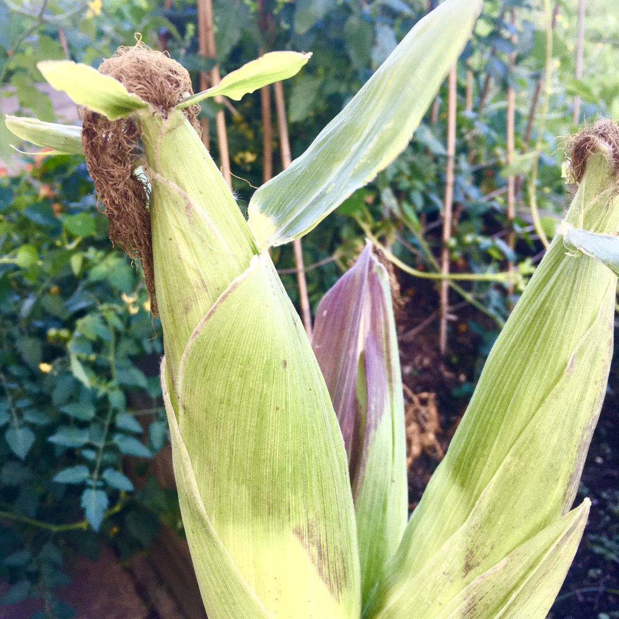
Input: The dark green leaf at <94, 506> — depth?
(A) 243.3 in
(B) 115.7 in
(C) 26.2 in
(D) 55.0 in
Output: (C) 26.2 in
Input: I want to know how far the wooden stake at <448, 210> is from the camera.
(A) 39.9 in
(B) 23.5 in
(C) 67.8 in
Output: (A) 39.9 in
Input: Tell me how far into the scene the spot at pixel <143, 117> sits, measured from the camera.
(A) 26.2 in
(B) 14.7 in
Output: (B) 14.7 in
Input: How far into the scene is the spot at pixel <226, 394>, counting from the camera?
(A) 44.0 in
(B) 73.9 in
(C) 26.2 in
(D) 15.6 in
Output: (D) 15.6 in
Input: Depth of the spot at pixel <108, 184> from the viewer?
(A) 15.5 in
(B) 71.4 in
(C) 7.2 in
(D) 33.3 in
Output: (A) 15.5 in
Input: Estimate how far from the lens the spot at pixel <159, 178> is.
(A) 7.2 in
(B) 15.1 in
(C) 1.7 in
(D) 3.5 in
Output: (B) 15.1 in
